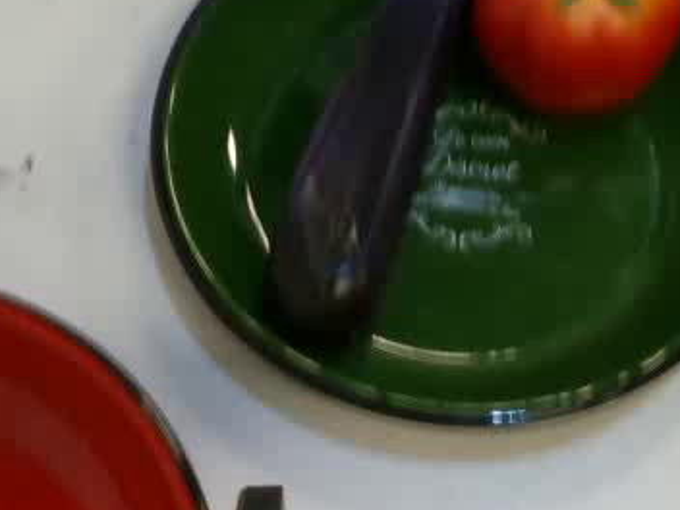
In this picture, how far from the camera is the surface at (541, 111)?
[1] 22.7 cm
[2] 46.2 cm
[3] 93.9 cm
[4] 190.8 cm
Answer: 2
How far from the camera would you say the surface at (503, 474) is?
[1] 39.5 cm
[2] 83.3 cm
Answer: 1
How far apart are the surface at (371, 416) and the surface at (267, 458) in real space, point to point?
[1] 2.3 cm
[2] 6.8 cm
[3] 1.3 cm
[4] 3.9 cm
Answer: 4
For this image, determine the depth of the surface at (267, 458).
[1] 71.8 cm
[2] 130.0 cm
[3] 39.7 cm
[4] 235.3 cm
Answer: 3
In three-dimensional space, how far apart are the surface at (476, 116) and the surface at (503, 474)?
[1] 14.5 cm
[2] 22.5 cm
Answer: 1
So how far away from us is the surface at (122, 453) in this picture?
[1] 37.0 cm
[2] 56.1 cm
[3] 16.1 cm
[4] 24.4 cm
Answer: 1
